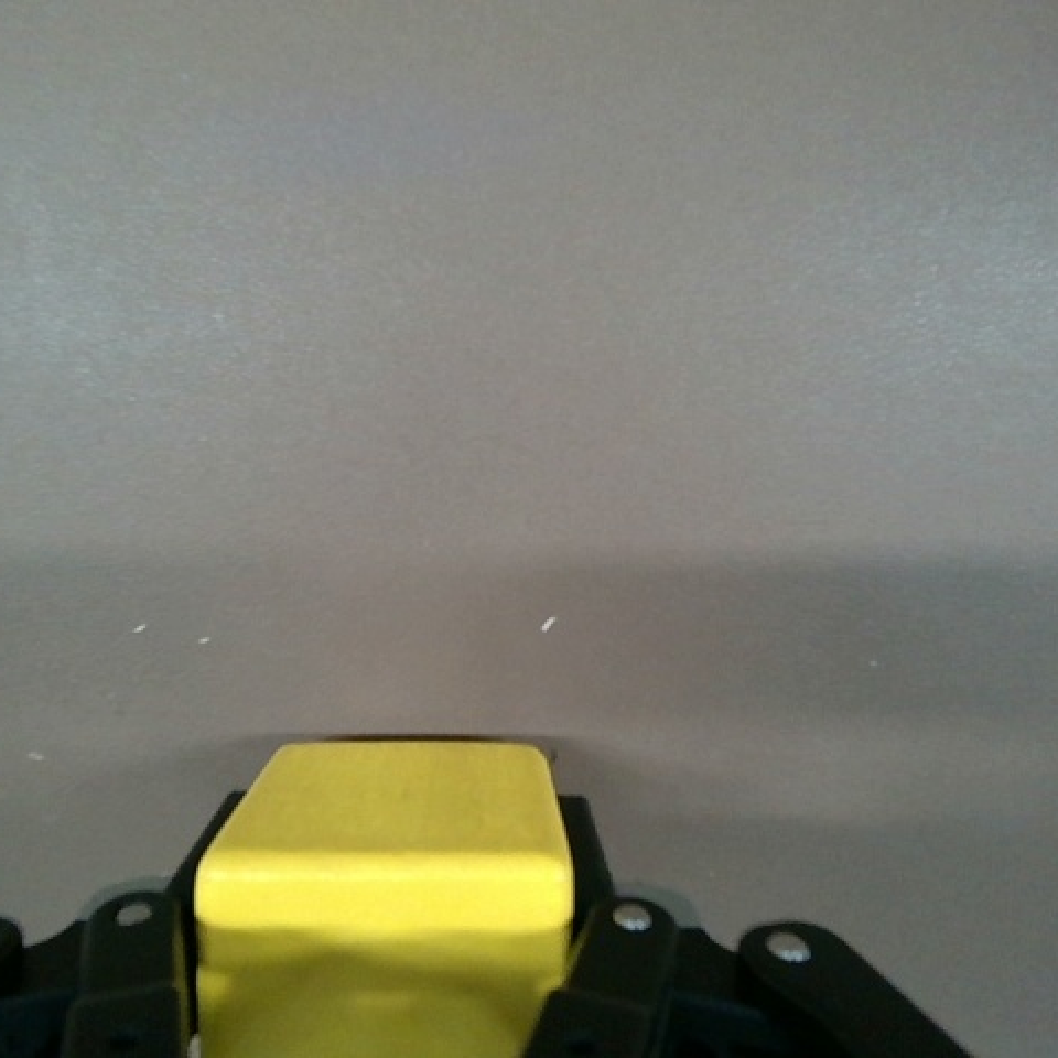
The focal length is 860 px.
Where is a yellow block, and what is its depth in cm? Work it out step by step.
Pixel: (386, 887)
Edges: (197, 899), (571, 899)
Apparent size = 571 - 197 = 374 px
Real size ≈ 4.9 cm
Depth = focal length * real size / apparent size = 860 * 4.9 / 374 = 11.3 cm
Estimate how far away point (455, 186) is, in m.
0.159
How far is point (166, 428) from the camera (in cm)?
16.6
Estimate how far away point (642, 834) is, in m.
0.169
